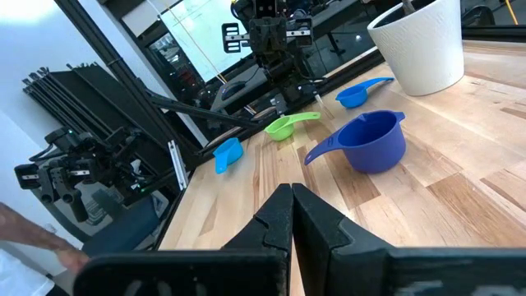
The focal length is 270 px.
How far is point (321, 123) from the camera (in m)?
0.587
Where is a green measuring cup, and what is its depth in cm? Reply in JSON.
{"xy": [280, 128], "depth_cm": 60.7}
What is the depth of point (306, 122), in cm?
64.2
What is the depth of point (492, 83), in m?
0.385
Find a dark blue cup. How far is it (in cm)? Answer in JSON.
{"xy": [362, 148], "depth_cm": 33.7}
